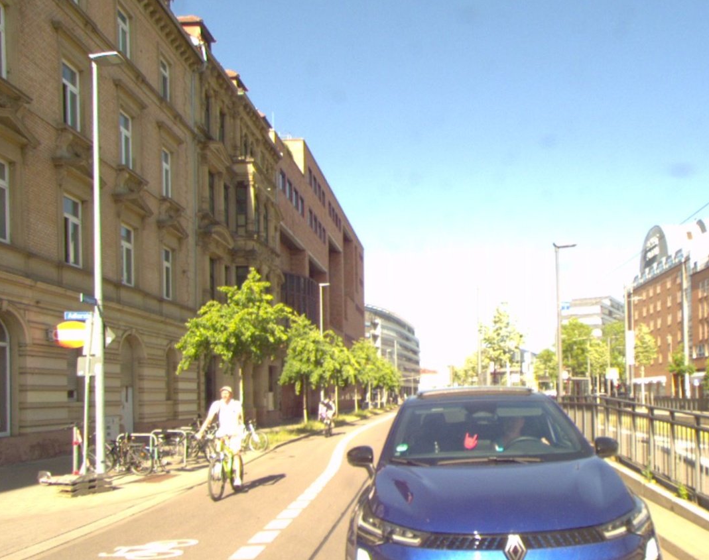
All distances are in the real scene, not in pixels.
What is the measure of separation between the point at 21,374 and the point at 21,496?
5556mm

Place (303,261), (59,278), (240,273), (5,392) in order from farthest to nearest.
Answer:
(303,261)
(240,273)
(59,278)
(5,392)

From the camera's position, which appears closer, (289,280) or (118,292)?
(118,292)

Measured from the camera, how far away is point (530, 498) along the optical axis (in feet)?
10.7

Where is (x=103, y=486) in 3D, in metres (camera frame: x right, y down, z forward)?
(-4.25, 3.59, 10.61)

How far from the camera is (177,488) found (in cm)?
1179

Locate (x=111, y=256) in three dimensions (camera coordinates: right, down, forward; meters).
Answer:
(-7.41, -0.55, 20.64)

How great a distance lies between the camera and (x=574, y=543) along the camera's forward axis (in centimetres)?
269

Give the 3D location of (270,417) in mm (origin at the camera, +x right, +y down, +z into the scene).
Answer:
(-4619, 7969, 34767)

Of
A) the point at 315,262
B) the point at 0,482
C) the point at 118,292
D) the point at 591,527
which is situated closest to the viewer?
the point at 591,527

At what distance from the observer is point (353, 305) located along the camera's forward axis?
70002 mm

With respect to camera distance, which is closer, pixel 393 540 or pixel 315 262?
pixel 393 540

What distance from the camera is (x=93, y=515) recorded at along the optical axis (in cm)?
925

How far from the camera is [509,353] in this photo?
28545 mm

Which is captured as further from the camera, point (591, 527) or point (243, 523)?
point (243, 523)

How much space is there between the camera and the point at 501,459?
187 inches

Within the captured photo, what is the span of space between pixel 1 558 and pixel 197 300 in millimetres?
20419

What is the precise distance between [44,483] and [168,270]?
1442 cm

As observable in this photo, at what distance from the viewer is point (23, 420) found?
15896 mm

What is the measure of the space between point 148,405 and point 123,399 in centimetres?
83

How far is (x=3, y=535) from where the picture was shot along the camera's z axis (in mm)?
8268

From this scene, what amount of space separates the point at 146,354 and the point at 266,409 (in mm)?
12514

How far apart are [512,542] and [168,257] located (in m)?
24.1
